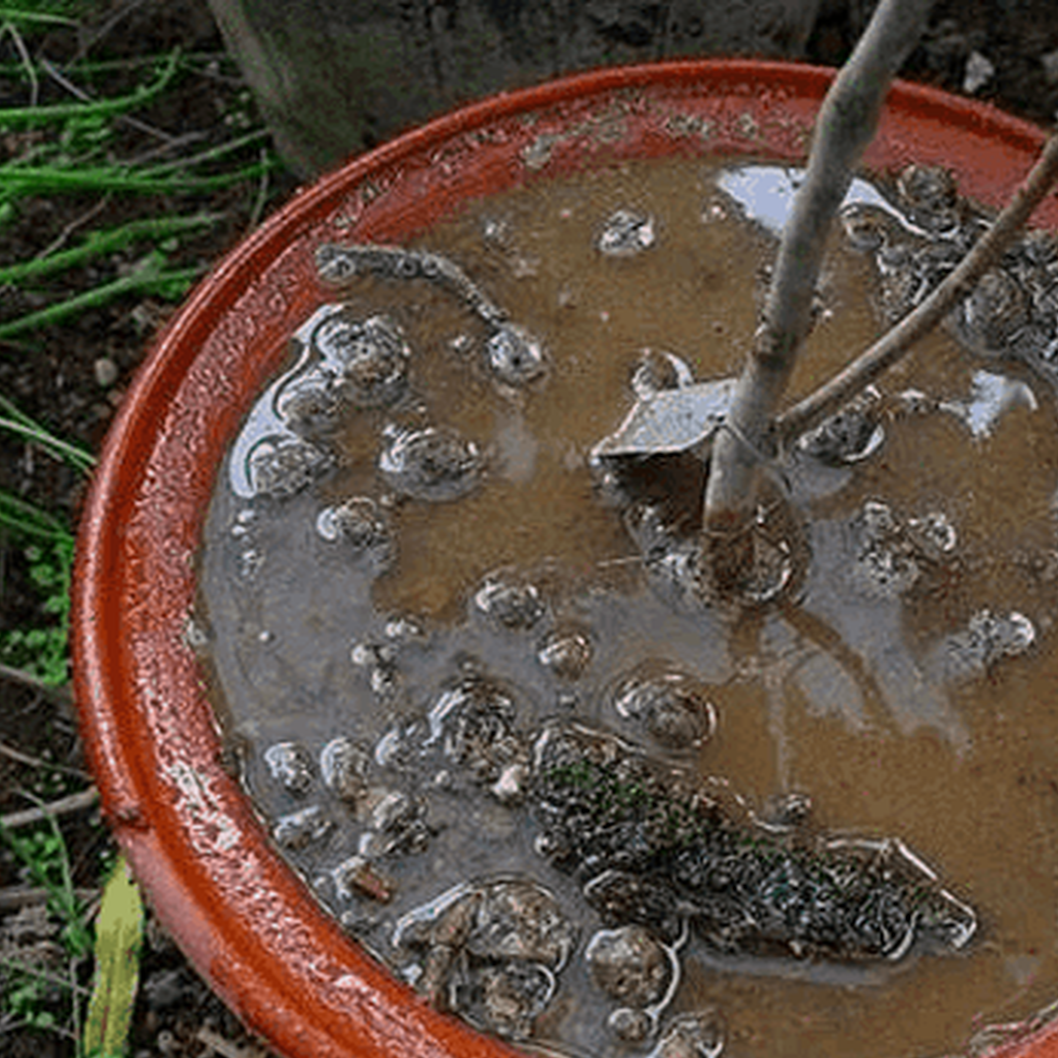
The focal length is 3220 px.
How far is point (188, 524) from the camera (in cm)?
87.6
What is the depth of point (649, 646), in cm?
87.1
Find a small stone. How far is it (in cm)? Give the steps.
Pixel: (429, 463)
Edge pixels: (380, 457), (481, 469)
Size in the image = sqrt((481 - 380)**2 + (469 - 457)**2) = 102 px
True size ~ 2.8 cm
Distance = focal length * true size / size in the image = 3220 * 2.8 / 102 = 88.4 cm
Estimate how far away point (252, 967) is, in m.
0.810
